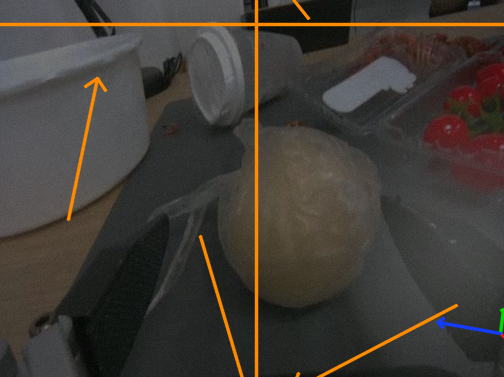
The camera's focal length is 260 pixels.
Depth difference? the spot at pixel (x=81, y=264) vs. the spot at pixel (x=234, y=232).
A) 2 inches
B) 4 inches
A) 2 inches
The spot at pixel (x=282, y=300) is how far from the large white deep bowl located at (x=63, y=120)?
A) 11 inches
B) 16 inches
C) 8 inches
C) 8 inches
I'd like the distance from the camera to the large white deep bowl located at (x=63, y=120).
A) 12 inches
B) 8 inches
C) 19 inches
B) 8 inches
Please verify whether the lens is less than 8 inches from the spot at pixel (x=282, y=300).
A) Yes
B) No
A) Yes
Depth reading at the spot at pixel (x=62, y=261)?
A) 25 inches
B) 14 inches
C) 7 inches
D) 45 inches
C) 7 inches
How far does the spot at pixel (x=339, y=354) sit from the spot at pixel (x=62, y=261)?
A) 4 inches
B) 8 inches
B) 8 inches
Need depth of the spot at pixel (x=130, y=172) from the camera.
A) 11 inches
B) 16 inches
A) 11 inches
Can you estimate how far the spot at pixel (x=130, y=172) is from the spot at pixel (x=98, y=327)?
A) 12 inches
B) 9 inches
B) 9 inches
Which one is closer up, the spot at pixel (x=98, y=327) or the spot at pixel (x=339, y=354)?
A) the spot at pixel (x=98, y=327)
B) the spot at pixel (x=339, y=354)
A) the spot at pixel (x=98, y=327)
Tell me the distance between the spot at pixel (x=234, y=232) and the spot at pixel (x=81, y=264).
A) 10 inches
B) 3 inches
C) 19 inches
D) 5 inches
D) 5 inches
